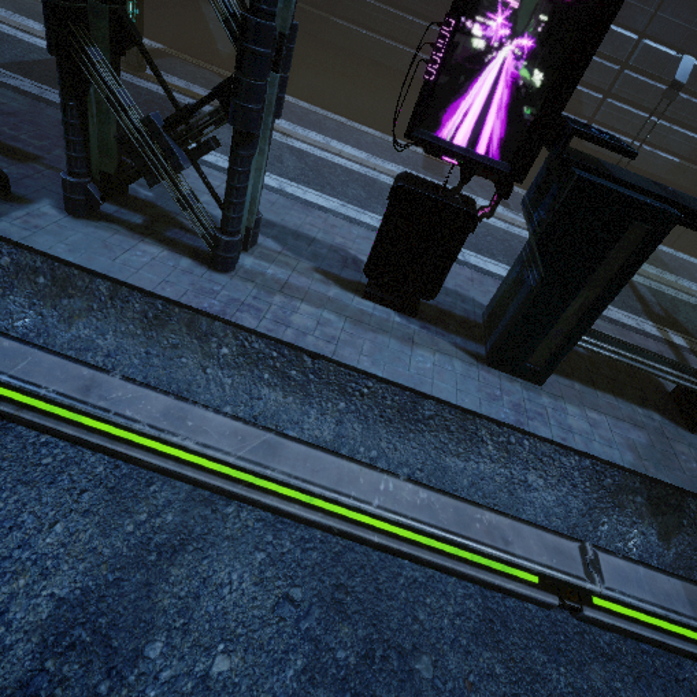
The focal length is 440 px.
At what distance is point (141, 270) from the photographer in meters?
6.99

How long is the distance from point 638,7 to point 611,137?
1334 cm

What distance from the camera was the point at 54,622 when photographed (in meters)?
4.38

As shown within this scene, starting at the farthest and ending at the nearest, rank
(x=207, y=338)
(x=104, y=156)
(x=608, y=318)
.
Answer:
(x=608, y=318) > (x=104, y=156) > (x=207, y=338)

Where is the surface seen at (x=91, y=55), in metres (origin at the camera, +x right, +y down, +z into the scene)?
(-3.45, -3.94, 5.90)

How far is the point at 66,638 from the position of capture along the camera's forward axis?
4.32 metres

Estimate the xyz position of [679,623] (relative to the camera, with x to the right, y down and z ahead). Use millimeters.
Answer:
(4312, 3574, 5658)

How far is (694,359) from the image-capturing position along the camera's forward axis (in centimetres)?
1085

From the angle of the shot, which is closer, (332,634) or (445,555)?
(332,634)

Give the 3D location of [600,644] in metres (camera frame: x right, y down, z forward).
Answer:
(3.37, 3.94, 5.84)

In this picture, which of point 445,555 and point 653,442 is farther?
point 653,442

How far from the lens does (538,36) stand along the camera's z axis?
5616 mm

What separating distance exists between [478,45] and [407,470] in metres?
6.08

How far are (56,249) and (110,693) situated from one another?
5813 mm

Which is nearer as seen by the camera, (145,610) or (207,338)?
(145,610)

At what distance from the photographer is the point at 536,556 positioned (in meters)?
5.67

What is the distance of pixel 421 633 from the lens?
5.29 meters

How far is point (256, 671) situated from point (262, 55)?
7.07 metres

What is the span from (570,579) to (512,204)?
45.6 ft

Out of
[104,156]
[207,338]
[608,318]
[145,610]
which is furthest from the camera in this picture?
[608,318]

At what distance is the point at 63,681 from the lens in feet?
13.5

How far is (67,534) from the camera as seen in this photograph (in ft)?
16.3

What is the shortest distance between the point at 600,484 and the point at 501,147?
18.2 feet
